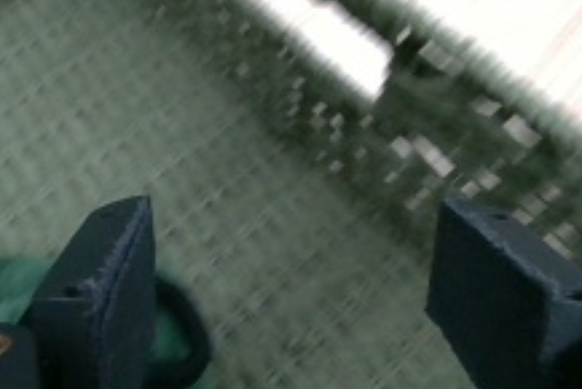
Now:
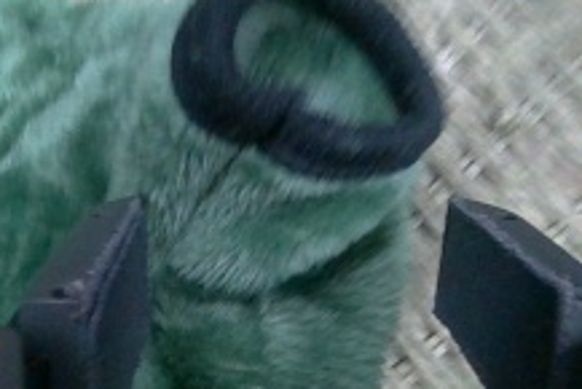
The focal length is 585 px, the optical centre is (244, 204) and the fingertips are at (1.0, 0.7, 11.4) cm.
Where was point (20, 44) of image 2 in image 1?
out of view
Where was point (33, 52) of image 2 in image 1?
out of view
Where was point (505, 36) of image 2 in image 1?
[296, 284]
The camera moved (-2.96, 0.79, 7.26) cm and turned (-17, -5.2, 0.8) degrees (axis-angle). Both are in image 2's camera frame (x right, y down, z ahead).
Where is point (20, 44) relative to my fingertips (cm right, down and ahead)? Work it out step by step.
Same point in image 1: out of view, so can't triangulate
Depth: about 16.6 cm
Right of the camera = (x - centre x) * depth / focal length = (20 - 244) * 16.6 / 585 = -6.4 cm
Down from the camera = (y - centre y) * depth / focal length = (44 - 204) * 16.6 / 585 = -4.5 cm
Offset = (right, down, depth) - fingertips = (-6.4, -4.5, 16.6) - (1.0, 0.7, 11.4) = (-7.4, -5.2, 5.2) cm
If I closed now, would that point be between the fingertips? no
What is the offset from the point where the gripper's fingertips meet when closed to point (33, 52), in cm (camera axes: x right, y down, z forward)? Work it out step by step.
Same point in image 1: out of view, so can't triangulate
Depth: about 16.5 cm
Right of the camera = (x - centre x) * depth / focal length = (33 - 244) * 16.5 / 585 = -6.0 cm
Down from the camera = (y - centre y) * depth / focal length = (52 - 204) * 16.5 / 585 = -4.3 cm
Offset = (right, down, depth) - fingertips = (-6.0, -4.3, 16.5) - (1.0, 0.7, 11.4) = (-7.0, -5.0, 5.1) cm
If I closed now, would that point be between the fingertips? no
